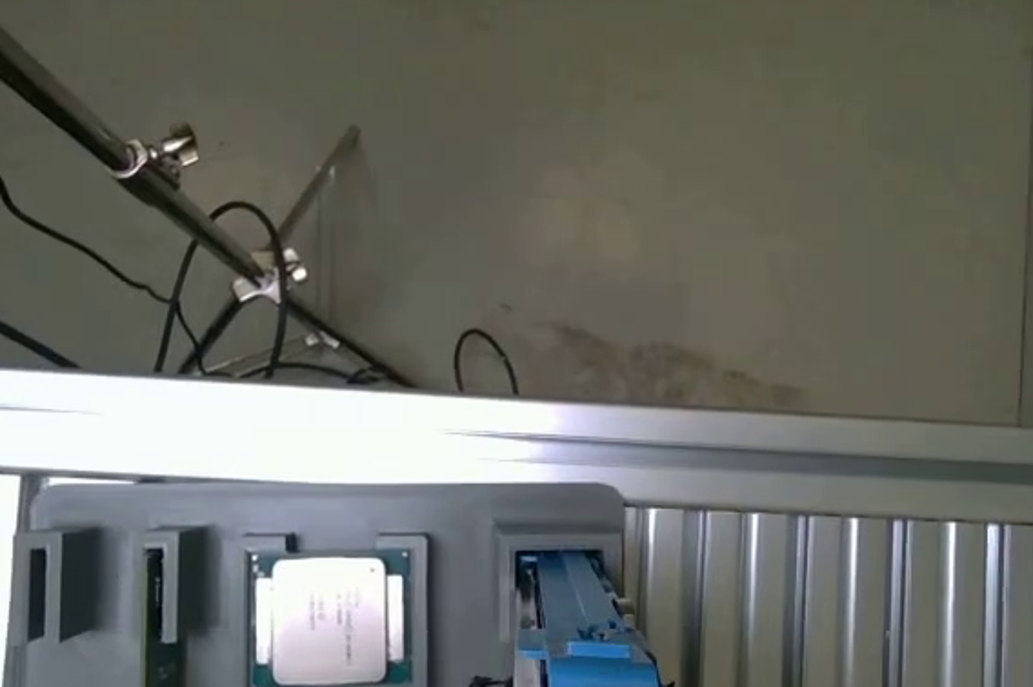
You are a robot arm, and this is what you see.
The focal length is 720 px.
I need the width of the processor chip at (x=330, y=618).
=> Approximately 0.038 m
